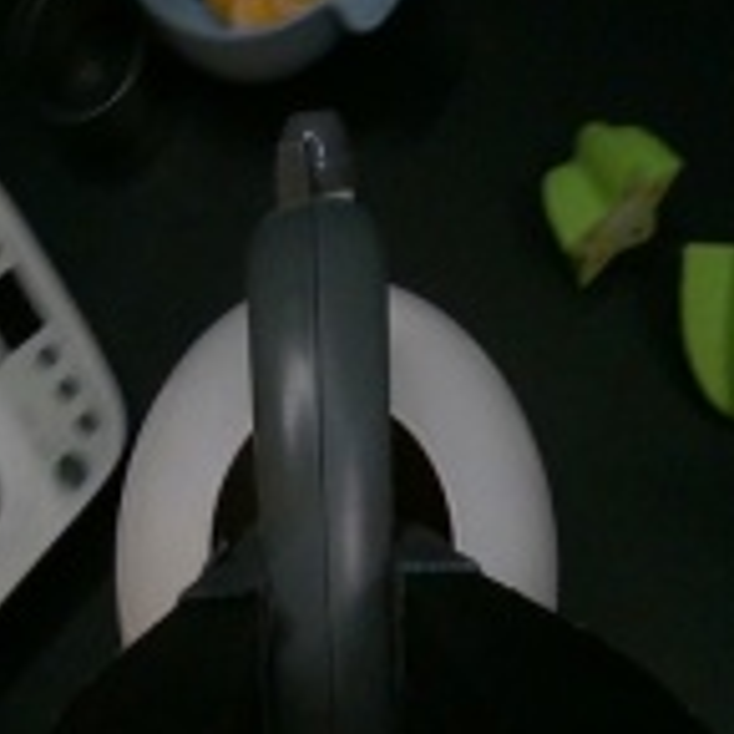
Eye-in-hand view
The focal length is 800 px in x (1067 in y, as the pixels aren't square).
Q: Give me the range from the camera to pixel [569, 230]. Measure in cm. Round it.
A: 34
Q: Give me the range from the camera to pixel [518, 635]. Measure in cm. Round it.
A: 10
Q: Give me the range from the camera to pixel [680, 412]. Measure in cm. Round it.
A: 34
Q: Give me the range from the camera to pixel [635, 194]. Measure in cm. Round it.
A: 34
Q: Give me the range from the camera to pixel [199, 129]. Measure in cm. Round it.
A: 40
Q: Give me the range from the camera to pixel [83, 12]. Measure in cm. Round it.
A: 39
